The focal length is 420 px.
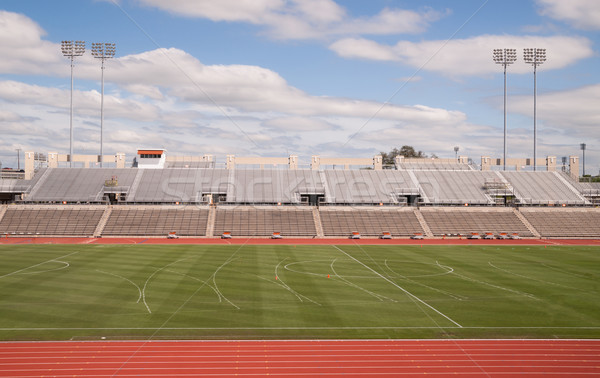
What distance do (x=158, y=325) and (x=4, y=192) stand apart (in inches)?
2371

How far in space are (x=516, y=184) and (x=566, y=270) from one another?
41.5 metres

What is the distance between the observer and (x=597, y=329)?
20.9 meters

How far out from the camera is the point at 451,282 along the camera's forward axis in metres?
30.5

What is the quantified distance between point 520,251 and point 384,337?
32.5 metres

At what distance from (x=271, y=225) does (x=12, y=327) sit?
3915cm

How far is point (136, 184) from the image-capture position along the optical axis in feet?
227

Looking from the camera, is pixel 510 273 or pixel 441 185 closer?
pixel 510 273

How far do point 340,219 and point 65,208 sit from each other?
131ft

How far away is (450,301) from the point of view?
25578 mm

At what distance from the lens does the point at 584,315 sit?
2306cm

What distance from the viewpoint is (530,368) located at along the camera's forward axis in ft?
55.5

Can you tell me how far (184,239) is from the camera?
53875mm

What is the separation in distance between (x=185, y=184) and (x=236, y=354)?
54572mm

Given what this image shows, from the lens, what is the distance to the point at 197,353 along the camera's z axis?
18.2 metres

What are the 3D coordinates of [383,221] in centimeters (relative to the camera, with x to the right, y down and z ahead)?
(1195, 465, 6047)

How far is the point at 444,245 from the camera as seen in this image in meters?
50.5

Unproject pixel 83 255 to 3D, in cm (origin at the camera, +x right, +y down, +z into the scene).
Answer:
(-2083, 640, 4066)

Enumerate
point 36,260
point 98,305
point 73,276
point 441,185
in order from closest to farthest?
point 98,305
point 73,276
point 36,260
point 441,185

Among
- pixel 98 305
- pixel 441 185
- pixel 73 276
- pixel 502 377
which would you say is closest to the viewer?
pixel 502 377

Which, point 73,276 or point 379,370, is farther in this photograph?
point 73,276

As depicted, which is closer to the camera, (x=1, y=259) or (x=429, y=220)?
(x=1, y=259)

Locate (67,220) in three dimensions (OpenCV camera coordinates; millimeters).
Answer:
(-32016, 4338, 58188)
